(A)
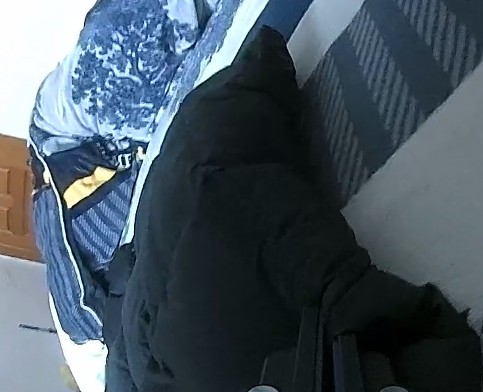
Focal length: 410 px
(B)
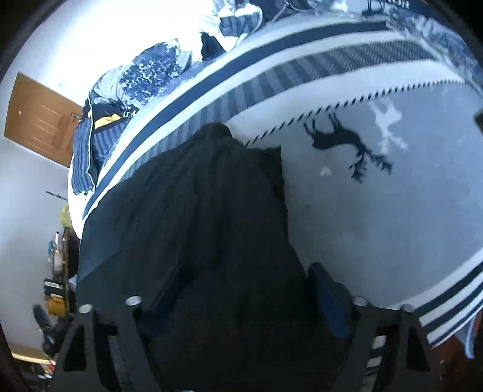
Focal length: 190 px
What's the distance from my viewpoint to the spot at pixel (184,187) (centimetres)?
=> approx. 17.5 centimeters
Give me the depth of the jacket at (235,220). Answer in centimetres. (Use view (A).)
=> approx. 15.4 centimeters
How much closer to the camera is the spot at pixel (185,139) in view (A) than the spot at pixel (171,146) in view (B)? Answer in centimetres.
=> 15.9 centimeters
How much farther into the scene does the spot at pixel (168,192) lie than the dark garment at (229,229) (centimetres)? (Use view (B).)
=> approx. 3.5 centimeters
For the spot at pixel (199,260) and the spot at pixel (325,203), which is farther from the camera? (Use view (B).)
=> the spot at pixel (325,203)
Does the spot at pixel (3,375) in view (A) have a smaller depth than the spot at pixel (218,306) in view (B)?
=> no
